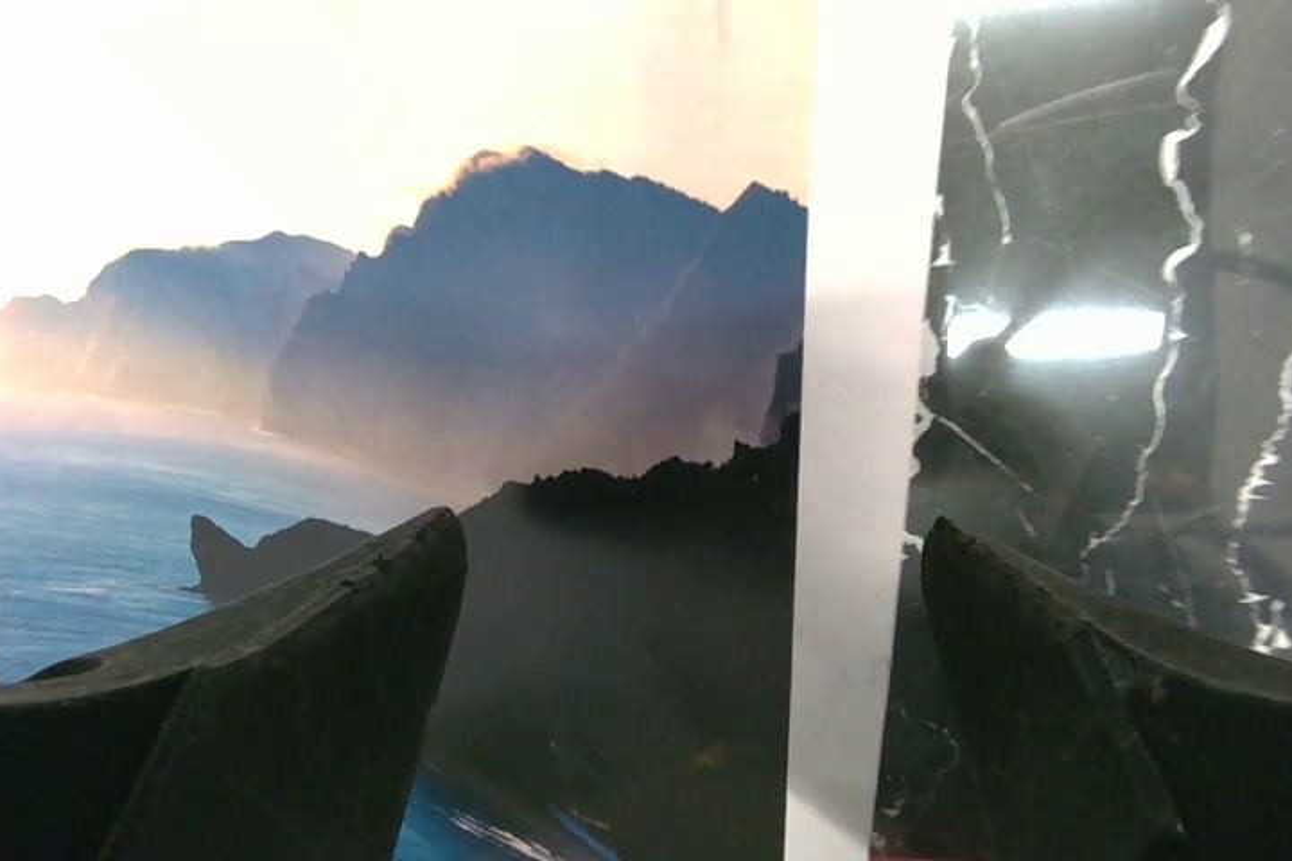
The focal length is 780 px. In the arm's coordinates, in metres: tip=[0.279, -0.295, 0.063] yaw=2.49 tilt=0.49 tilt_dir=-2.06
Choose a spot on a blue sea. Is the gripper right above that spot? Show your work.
Blue sea: at (87, 476)
Spot straight below the gripper: (710, 442)
Offset right in the image ≈ -0.172 m
Offset up in the image ≈ -0.017 m
Image right, in the arm's axes = (cos(yaw), sin(yaw)) = (cos(2.49), sin(2.49)) = (-0.795, 0.606)
Image up, in the arm's axes = (-sin(yaw), cos(yaw)) = (-0.606, -0.795)
Move = offset right · image right + offset up · image up = -0.172 · (-0.795, 0.606) + (-0.017) · (-0.606, -0.795) = (0.147, -0.091) m
Target = tip + move = (0.279, -0.295) + (0.147, -0.091) = (0.426, -0.386) m
Length of the move = √(0.147² + (-0.091)²) = 0.173 m
Lined up (within 0.02 m)? 0.173 ≥ 0.02, so no
